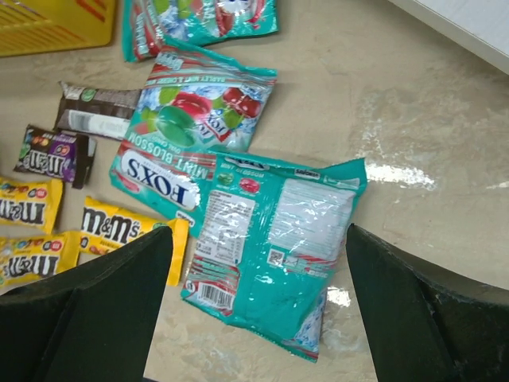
(1) Which is the closer of the yellow basket at 34,25 and the teal candy bag at 278,216 to the gripper's fingertips?
Solution: the teal candy bag
(2) The brown packet at 89,111 stays where it is. Does the teal candy bag at 278,216 need to be moved left or right to reach it?
Solution: left
(3) Judging by the image, which way, down or up, should the brown packet at 89,111 go to reach the teal candy bag at 278,216?
Solution: down
